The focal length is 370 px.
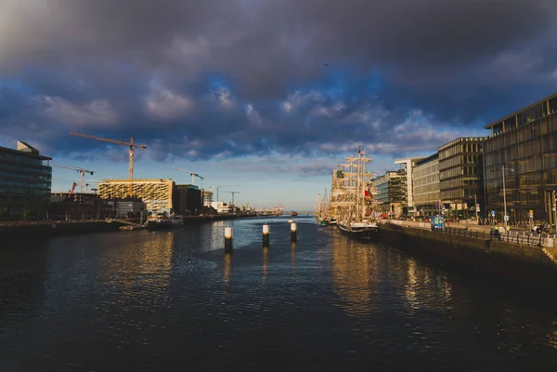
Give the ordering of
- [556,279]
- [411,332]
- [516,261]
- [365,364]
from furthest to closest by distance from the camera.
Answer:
1. [516,261]
2. [556,279]
3. [411,332]
4. [365,364]

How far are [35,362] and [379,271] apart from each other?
3899 centimetres

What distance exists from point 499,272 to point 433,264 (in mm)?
14670

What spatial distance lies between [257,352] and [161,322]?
9.19 metres

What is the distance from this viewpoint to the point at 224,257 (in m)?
63.9

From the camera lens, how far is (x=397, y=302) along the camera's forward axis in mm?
31781

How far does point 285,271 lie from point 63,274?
28.0 meters

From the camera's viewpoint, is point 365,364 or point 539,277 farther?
point 539,277

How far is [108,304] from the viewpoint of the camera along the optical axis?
31.9 metres

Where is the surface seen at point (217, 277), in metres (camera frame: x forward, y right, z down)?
(44.25, -7.26, 10.92)

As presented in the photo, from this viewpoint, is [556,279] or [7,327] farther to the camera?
[556,279]

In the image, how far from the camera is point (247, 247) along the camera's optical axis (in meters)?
79.9

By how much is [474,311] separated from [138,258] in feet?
174

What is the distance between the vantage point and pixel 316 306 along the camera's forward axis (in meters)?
30.8

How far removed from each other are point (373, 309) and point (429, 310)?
4.36 m

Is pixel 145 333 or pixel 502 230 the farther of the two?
pixel 502 230

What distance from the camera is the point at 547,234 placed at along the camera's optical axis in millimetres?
44031

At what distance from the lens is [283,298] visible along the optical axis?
33.8 m

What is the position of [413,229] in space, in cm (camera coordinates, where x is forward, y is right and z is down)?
(7669, 2796, 894)

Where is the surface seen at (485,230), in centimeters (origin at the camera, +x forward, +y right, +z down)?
(5838, 3255, 695)

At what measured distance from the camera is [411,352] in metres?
20.7

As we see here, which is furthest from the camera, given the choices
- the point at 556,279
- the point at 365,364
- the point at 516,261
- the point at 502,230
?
the point at 502,230

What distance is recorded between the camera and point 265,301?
32.6 metres
